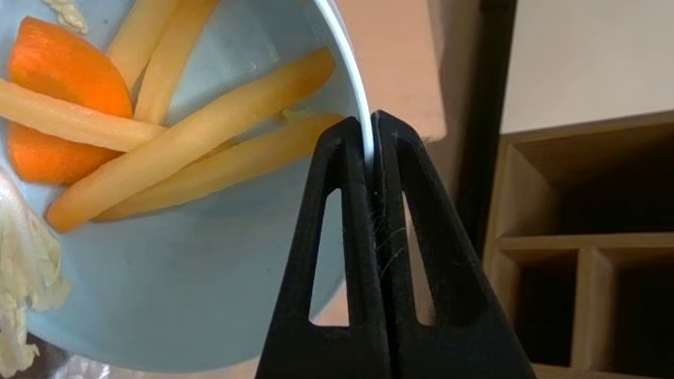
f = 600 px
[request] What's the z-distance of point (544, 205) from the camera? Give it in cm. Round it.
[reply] That's 102 centimeters.
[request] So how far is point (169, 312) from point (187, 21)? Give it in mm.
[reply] Around 76 millimeters, point to point.
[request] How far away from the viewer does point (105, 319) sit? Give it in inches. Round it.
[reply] Close to 6 inches.
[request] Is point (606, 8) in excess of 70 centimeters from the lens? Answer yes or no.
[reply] Yes
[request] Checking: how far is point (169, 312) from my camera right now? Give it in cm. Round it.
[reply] Its depth is about 16 centimeters.
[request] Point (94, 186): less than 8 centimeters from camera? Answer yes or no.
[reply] No
